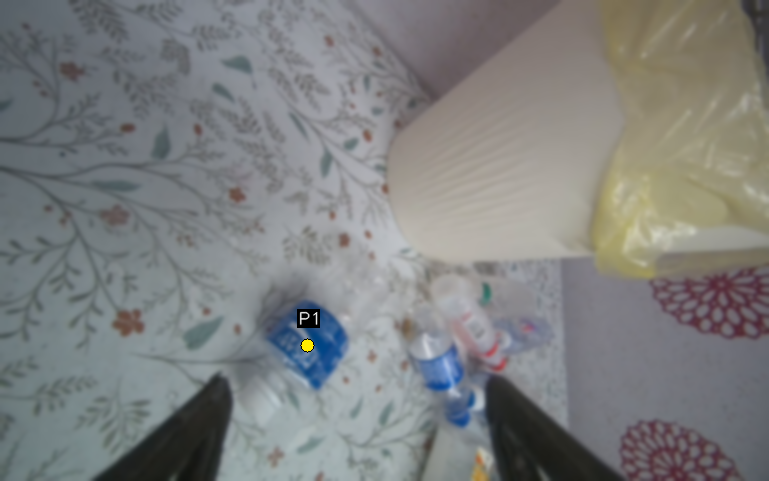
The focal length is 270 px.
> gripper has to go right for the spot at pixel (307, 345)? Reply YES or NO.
NO
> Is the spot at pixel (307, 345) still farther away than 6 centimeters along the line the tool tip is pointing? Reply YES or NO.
YES
